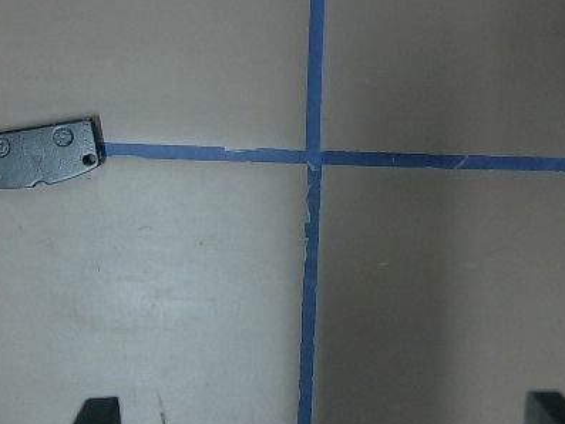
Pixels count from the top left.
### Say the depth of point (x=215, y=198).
Approximately 469mm.

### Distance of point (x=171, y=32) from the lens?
Point (x=171, y=32) sits about 453mm away.

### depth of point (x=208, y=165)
Somewhere near 465mm.

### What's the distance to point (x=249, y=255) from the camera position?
The depth is 474mm.

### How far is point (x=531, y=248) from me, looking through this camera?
Its depth is about 472mm.

